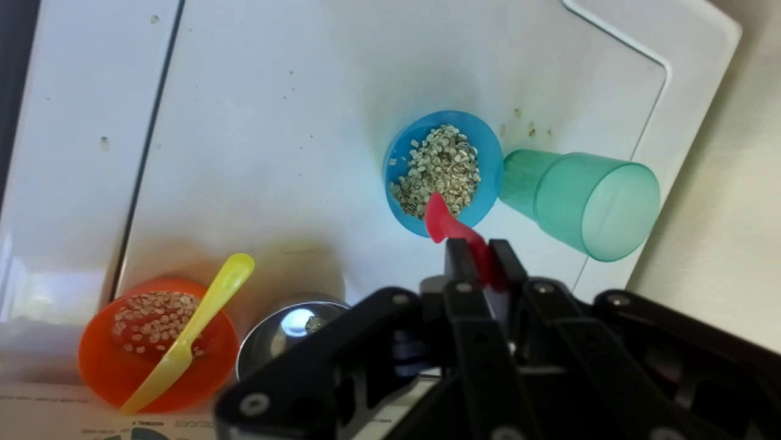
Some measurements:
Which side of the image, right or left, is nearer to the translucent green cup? Right.
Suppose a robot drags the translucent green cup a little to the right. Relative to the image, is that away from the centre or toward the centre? Away from the centre.
